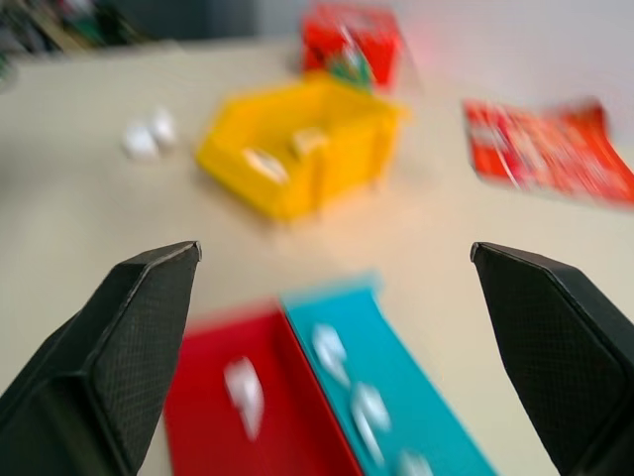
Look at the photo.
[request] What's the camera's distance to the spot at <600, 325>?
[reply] 0.060 m
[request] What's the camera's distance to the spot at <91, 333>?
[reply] 0.058 m
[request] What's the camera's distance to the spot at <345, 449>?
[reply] 0.180 m
